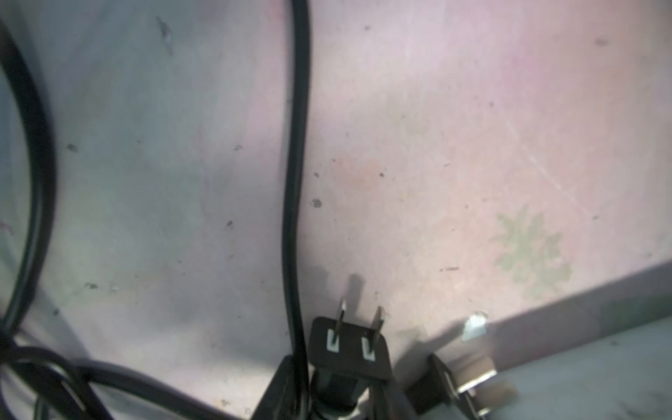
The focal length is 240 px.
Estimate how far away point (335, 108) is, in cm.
6.8
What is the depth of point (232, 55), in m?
0.066
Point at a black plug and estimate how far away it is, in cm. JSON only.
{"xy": [348, 356], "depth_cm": 7.7}
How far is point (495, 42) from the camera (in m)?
0.063
